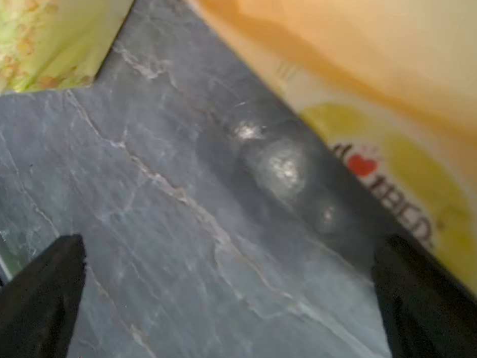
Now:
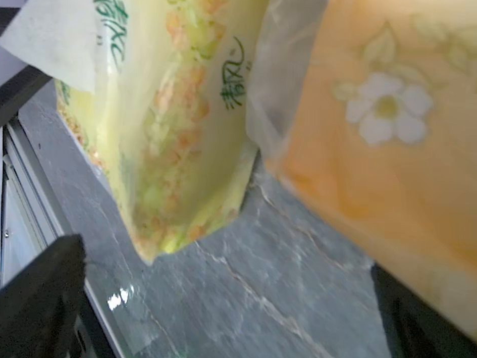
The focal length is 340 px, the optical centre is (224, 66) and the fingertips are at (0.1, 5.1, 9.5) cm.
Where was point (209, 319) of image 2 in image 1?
[100, 201]
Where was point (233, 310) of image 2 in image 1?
[126, 188]
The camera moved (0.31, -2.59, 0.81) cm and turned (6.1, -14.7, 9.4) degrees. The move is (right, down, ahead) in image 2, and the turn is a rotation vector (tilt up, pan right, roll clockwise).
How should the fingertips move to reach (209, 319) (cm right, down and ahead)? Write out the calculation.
Match in image 1: (100, 201)
Lens distortion: small, but non-square pixels can throw off triangulation
Depth ≈ 15.7 cm
Right of the camera ≈ -0.7 cm
Down from the camera ≈ 10.9 cm
From the fingertips = (right, down, depth) - fingertips = (-0.7, 10.9, 15.7) - (0.1, 5.1, 9.5) = (-0.8, 5.8, 6.2) cm
Between the fingers? no
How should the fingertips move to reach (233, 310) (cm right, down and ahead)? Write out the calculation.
Match in image 1: (126, 188)
Lens distortion: small, but non-square pixels can throw off triangulation
Depth ≈ 14.5 cm
Right of the camera ≈ 0.4 cm
Down from the camera ≈ 9.7 cm
From the fingertips = (right, down, depth) - fingertips = (0.4, 9.7, 14.5) - (0.1, 5.1, 9.5) = (0.3, 4.6, 5.0) cm
Between the fingers? no
